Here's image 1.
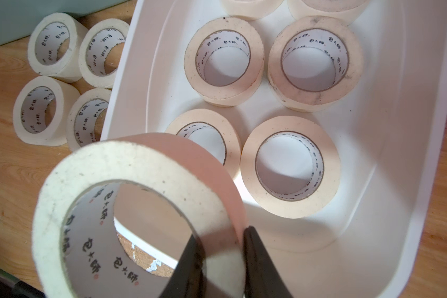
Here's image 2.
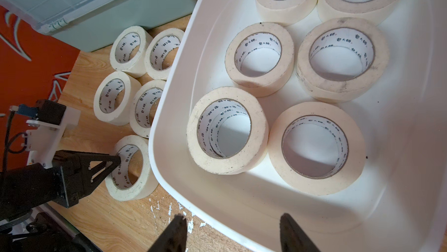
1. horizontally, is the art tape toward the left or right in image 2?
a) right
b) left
a) right
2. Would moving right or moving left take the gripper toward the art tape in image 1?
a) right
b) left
a) right
